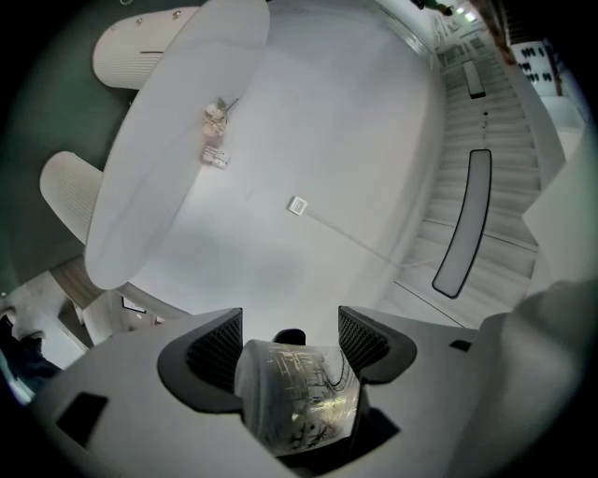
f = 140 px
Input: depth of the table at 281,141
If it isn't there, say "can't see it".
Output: It's 637 mm away.
